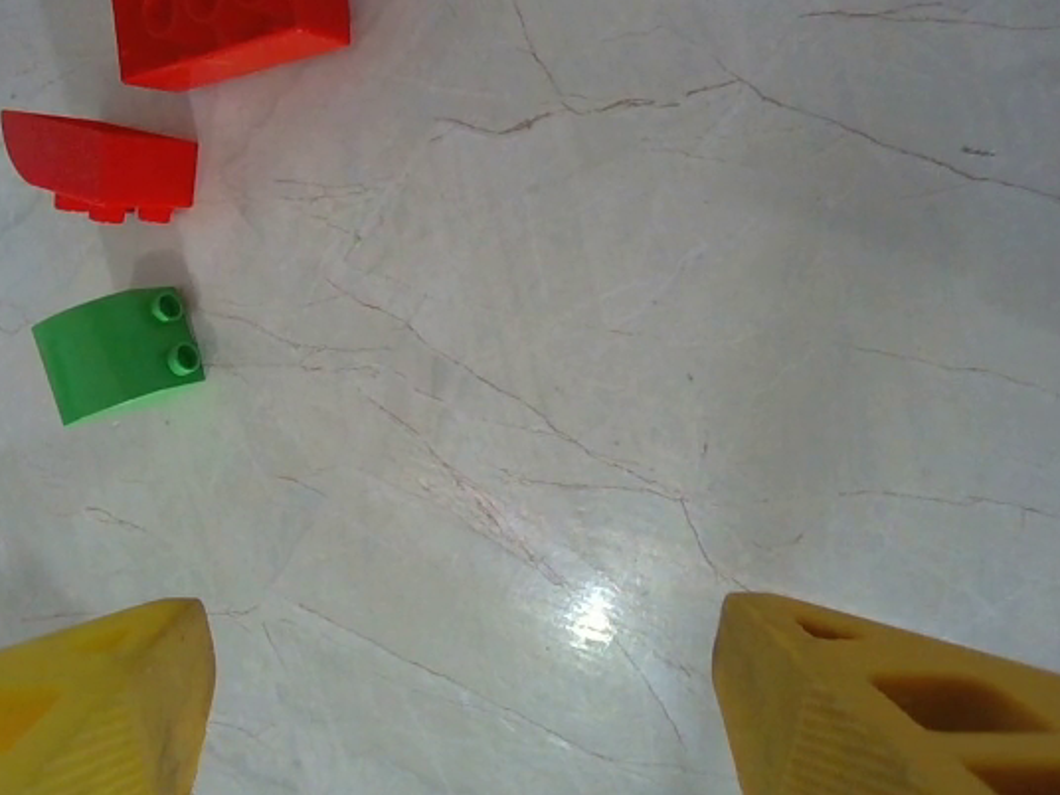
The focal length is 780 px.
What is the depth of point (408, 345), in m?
0.198
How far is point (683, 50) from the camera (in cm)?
15.4
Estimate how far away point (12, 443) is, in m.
0.299
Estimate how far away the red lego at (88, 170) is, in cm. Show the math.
Real size ≈ 5.0 cm
Endpoints: (12, 161), (193, 183)
Apparent size = √((193 - 12)² + (183 - 161)²) = 182 px
Distance from the camera = focal length · real size / apparent size = 780 · 5.0 / 182 = 21.4 cm
